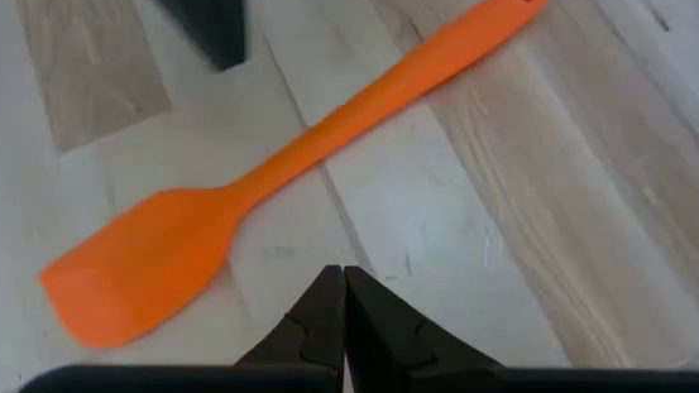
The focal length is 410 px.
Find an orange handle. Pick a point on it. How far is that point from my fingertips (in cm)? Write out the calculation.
Where the fingertips would meet: pixel (344, 282), depth ≈ 10.9 cm
Orange handle: pixel (465, 39), depth ≈ 14.5 cm
Forward = object depth − fingertip depth = 14.5 − 10.9 = 3.6 cm
Right of the fingertips ≈ 4.7 cm
Down from the fingertips ≈ -8.0 cm
Distance = √(forward² + right² + down²) = √(3.6² + 4.7² + (-8.0)²) = 10.0 cm
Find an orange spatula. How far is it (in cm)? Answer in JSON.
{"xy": [140, 268], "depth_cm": 13.3}
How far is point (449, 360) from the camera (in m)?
0.058
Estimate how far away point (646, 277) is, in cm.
12.9
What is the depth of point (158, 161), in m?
0.149
